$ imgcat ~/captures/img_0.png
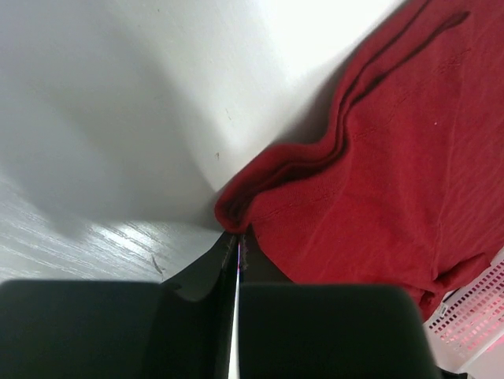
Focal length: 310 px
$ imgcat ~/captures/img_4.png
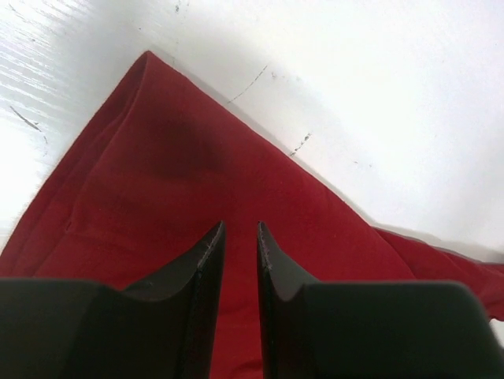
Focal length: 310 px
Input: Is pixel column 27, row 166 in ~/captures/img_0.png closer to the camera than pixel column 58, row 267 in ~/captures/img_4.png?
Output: yes
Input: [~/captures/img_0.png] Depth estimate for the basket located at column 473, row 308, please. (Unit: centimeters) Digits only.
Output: 64.0
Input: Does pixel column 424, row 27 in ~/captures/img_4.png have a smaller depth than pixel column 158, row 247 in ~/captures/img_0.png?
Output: no
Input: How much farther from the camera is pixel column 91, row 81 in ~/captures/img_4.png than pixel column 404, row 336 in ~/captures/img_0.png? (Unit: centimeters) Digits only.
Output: 11.1
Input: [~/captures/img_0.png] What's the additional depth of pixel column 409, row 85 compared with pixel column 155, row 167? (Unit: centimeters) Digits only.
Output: 4.1
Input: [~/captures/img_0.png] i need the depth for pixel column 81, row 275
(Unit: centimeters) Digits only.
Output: 12.0
